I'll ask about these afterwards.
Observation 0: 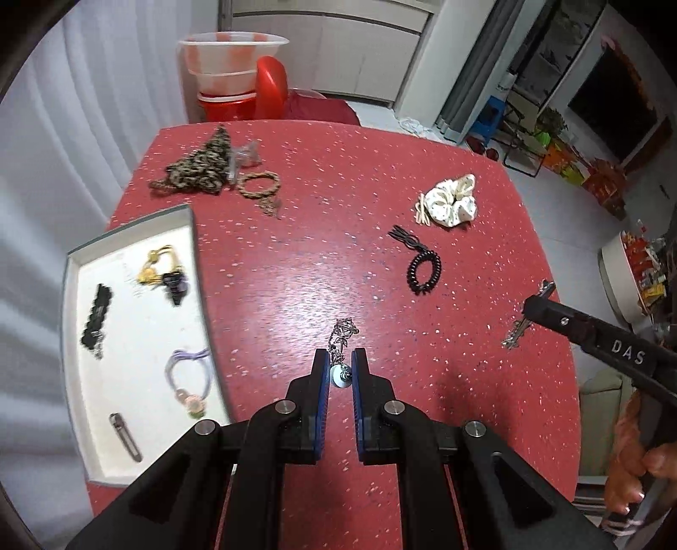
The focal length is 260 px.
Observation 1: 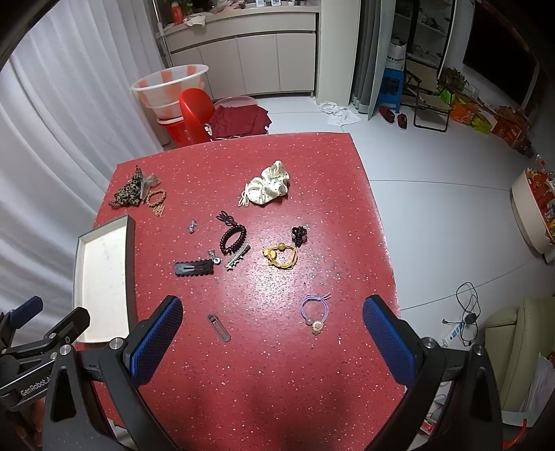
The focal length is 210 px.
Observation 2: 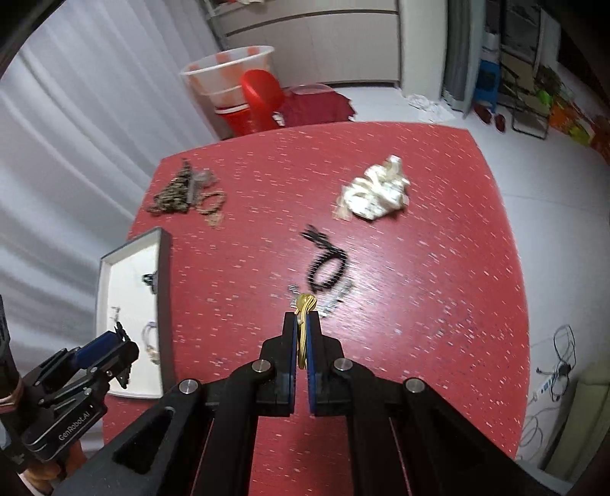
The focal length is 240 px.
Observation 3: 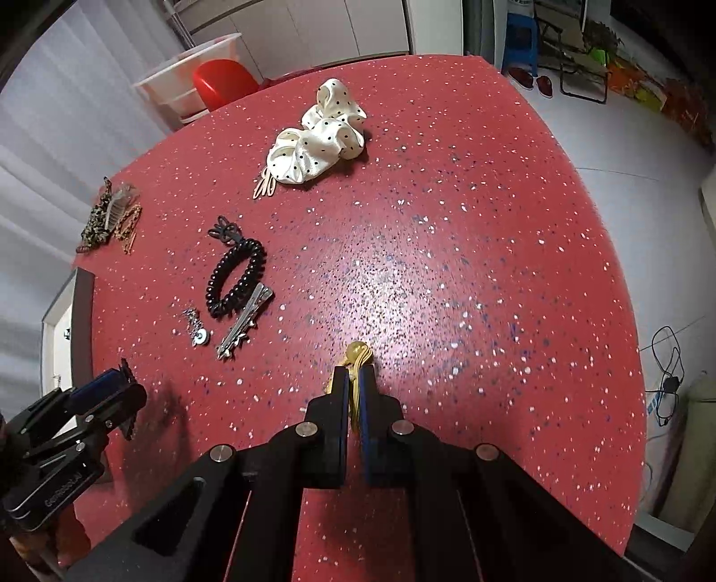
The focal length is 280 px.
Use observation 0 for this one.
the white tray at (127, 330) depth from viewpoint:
0.219 m
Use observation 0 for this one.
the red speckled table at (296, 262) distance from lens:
0.294 m
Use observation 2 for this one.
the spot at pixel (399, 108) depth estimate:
1.186 m
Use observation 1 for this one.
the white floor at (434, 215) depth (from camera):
1.015 m
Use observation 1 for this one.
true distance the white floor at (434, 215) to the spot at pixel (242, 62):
1.721 m
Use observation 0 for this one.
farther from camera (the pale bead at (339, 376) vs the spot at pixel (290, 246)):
the spot at pixel (290, 246)
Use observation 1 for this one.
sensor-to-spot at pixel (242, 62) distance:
1.221 m
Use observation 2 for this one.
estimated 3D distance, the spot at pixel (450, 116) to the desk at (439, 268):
1.489 m
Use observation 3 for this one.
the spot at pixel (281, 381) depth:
0.171 m
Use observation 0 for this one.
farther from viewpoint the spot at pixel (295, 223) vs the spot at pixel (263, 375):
the spot at pixel (295, 223)
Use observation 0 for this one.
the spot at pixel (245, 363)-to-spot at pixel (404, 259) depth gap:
0.082 m
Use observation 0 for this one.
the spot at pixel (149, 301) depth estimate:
0.238 m
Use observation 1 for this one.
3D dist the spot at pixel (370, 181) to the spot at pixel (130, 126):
1.398 m
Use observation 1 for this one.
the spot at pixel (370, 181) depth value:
1.138 m
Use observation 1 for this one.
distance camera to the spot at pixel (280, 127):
1.404 m
